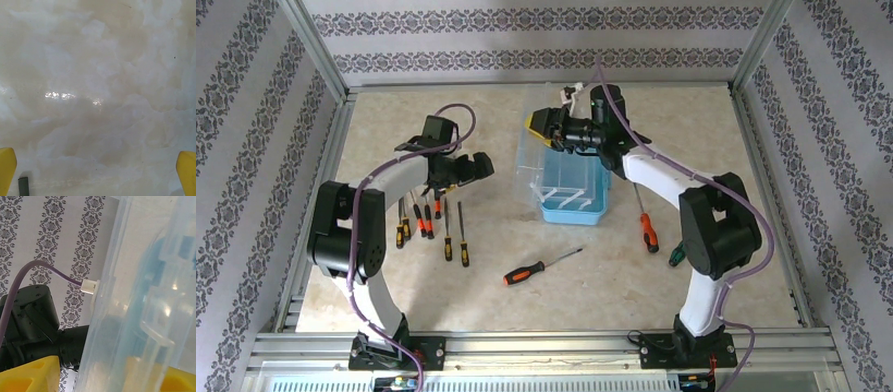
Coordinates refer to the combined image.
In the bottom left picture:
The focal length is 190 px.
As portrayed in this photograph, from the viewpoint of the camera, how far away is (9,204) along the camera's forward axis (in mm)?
576

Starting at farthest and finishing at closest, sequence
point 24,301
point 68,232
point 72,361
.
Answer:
point 68,232
point 72,361
point 24,301

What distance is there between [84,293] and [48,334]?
0.464m

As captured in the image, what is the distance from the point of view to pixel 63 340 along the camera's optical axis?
26.9cm

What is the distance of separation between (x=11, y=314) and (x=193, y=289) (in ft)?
0.858

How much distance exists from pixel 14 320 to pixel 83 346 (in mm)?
98

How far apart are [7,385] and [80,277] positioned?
2.072ft

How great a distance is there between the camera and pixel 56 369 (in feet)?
0.280

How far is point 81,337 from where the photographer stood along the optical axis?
0.270 m

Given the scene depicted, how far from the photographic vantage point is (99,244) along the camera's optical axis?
0.697 metres

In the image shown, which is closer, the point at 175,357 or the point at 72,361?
the point at 72,361

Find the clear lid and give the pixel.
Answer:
(164,295)

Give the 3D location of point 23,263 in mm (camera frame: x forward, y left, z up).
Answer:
(620, 245, 99)

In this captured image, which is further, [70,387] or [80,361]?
[70,387]

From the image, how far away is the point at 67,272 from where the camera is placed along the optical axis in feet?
2.215

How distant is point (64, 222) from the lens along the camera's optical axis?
0.642 m

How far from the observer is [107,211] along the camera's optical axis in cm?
68.6

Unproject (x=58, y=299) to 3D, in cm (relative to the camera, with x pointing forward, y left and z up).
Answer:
(68.0, 14.3, -1.9)
